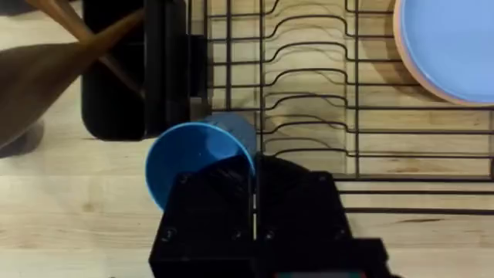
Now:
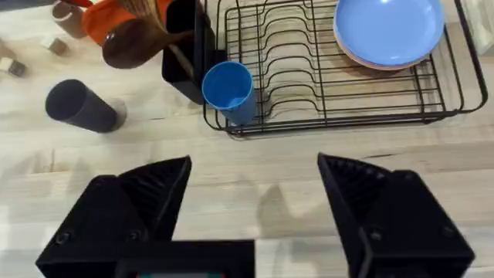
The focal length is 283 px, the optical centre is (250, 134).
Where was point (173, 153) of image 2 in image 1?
[123, 196]
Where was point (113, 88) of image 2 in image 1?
hidden
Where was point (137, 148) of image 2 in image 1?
[66, 185]
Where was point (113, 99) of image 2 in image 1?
hidden
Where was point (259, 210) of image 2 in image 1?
out of view
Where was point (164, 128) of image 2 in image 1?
[107, 156]
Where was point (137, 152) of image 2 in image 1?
[68, 191]
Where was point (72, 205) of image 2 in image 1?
out of view
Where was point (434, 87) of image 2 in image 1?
out of view
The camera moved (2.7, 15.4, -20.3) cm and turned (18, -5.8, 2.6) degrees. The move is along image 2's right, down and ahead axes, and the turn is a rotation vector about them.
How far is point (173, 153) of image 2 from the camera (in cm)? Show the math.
Same point in image 1: (123, 196)
Lens distortion: small
With the camera's turn undone = (123, 196) rotated by (-18, 5.8, -2.6) degrees = (147, 301)
Parallax in y = 301 - 153 = 148 px
Pixels from centre = 301 - 134 = 167 px
Depth = (focal length × move down - pixels from centre × move ahead) / parallax = (283 × 15.4 - 167 × (-20.3)) / 148 = (4358.2 - (-3390.1)) / 148 = 7748.3 / 148 = 52.4 cm
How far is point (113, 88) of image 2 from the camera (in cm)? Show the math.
Same point in image 1: hidden, so can't triangulate
Depth ≈ 58.1 cm
